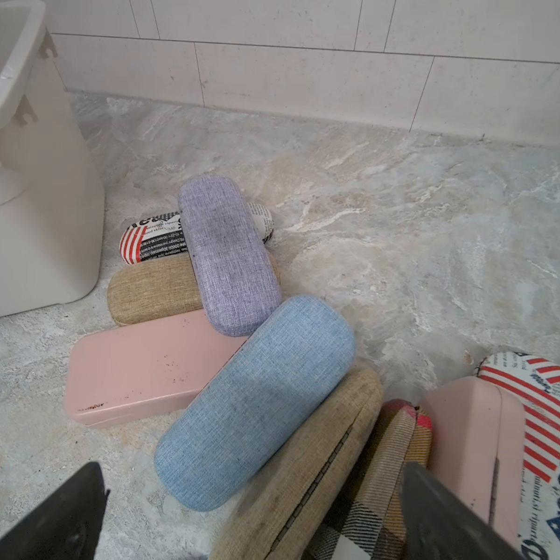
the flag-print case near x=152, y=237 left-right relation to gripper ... left
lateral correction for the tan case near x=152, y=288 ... left
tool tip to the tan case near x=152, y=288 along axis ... 7.6 inches
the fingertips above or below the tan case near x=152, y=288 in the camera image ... below
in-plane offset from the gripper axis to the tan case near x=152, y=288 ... left 3.4 inches; down 1.3 inches
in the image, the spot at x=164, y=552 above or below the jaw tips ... below
